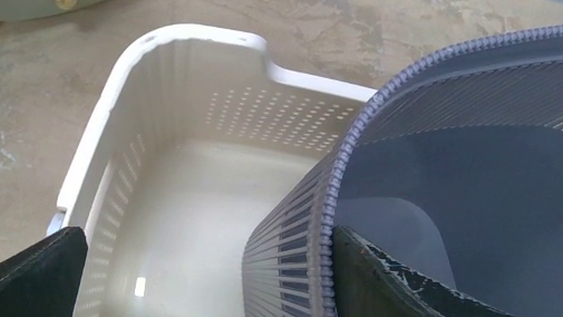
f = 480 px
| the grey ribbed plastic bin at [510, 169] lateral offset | 19.5 cm to the right |
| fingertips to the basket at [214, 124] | 26.7 cm |
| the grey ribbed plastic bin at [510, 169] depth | 32.2 cm |
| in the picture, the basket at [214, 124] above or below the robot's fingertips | above |
